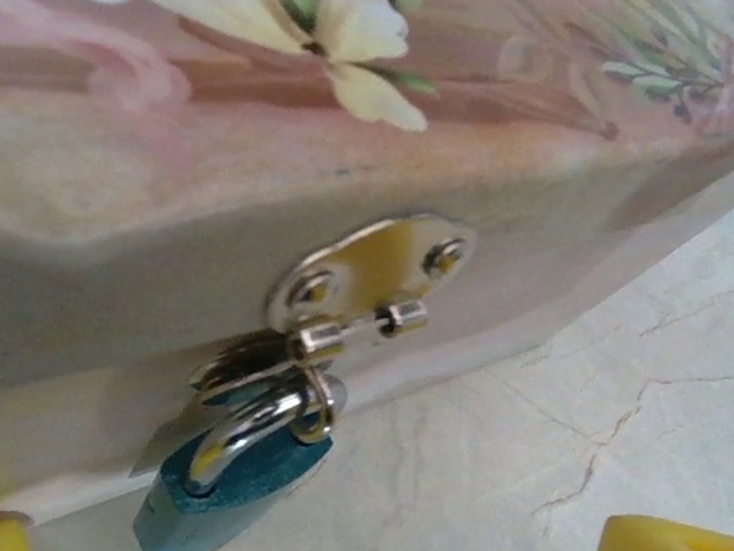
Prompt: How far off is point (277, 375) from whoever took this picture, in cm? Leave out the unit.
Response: 7.8

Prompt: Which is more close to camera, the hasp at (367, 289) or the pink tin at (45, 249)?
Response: pink tin

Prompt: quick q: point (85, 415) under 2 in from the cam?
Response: No.

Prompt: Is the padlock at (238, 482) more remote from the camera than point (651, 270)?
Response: No.

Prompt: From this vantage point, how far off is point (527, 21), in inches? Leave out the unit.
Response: 3.3

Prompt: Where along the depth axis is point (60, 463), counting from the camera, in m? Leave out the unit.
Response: 0.078

